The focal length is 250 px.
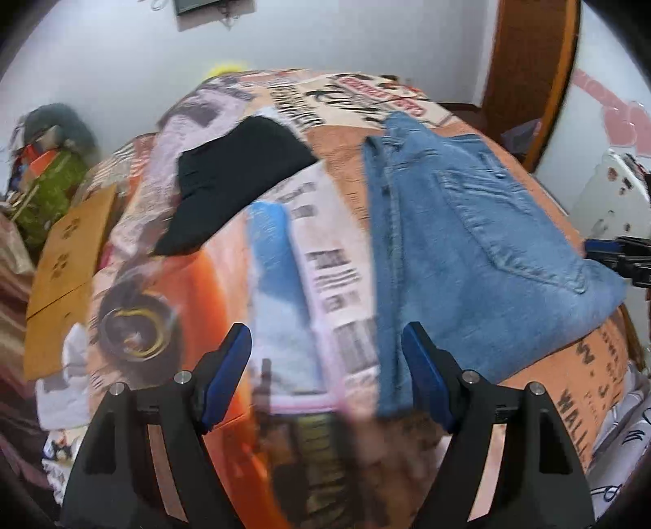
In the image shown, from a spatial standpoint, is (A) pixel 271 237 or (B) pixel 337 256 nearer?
(B) pixel 337 256

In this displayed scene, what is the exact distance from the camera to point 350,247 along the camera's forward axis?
19.9cm

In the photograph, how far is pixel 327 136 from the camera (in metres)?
0.336

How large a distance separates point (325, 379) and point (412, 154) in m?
0.203

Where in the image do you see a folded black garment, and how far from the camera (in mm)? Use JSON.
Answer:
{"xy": [232, 179], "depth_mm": 328}

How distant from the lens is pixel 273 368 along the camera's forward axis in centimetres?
14.8

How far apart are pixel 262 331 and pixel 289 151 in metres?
0.243

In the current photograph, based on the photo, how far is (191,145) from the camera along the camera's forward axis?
17.16 inches

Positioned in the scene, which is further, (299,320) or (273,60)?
(273,60)

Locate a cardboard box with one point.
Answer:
[69,261]

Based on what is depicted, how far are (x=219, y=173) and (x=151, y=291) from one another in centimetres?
20.6

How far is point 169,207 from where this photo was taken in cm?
38.2

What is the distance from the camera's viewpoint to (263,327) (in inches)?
6.53

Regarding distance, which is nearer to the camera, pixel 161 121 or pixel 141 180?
pixel 141 180

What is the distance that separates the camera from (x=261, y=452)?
120 millimetres

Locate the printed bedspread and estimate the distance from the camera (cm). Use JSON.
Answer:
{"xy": [228, 309], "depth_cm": 21.0}

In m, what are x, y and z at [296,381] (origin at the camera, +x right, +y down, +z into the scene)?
(-0.018, 0.072, 0.140)

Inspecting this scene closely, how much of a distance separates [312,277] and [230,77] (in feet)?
2.256

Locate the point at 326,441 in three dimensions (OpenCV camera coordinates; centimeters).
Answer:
(0.0, 10.0, 11.5)

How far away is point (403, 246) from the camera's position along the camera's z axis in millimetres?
172
